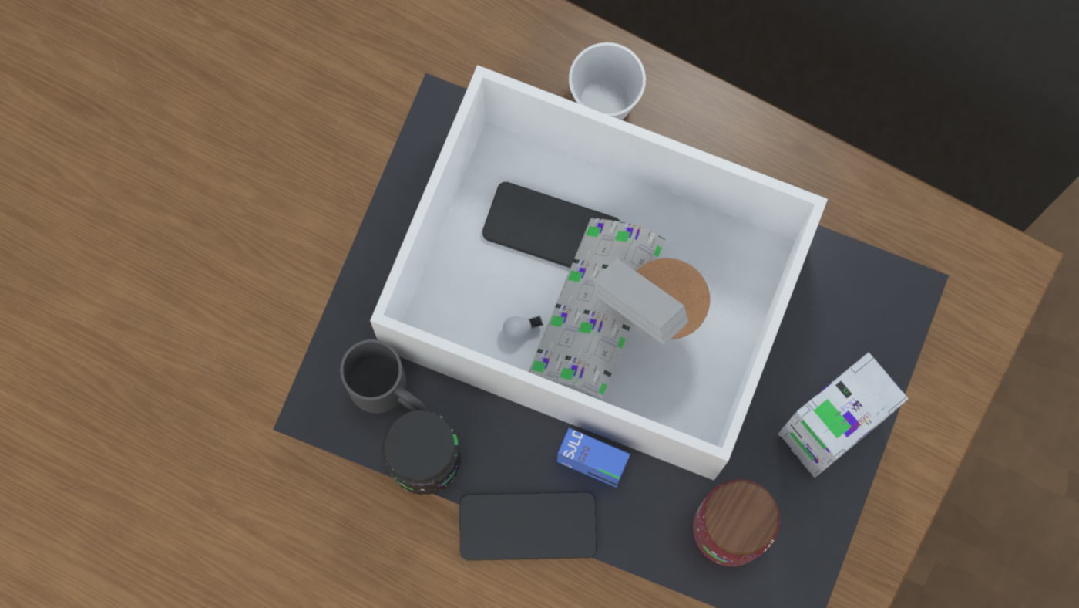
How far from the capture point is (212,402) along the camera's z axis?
235.6cm

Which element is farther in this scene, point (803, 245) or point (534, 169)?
point (534, 169)

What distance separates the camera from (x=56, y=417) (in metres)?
2.35

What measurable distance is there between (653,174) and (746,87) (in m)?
0.73

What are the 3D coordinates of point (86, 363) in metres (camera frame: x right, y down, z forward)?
(-0.509, 0.066, 2.364)

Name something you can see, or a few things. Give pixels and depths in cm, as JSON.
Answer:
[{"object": "jar", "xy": [736, 522], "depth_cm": 220.9}, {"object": "box", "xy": [586, 319], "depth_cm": 229.3}]

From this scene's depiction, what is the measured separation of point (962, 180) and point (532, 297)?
2.799ft

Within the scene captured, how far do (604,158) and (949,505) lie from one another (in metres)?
0.94

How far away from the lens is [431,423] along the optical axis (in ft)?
7.34

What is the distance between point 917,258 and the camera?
2.39 m

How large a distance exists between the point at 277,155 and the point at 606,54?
0.40 m

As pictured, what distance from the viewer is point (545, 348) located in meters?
2.33

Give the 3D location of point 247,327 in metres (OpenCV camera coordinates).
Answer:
(-0.330, 0.026, 2.373)

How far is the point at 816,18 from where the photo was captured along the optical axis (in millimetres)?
2677

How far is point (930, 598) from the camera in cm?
299.8

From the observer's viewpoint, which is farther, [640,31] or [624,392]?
[640,31]

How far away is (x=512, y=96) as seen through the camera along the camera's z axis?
7.485 feet
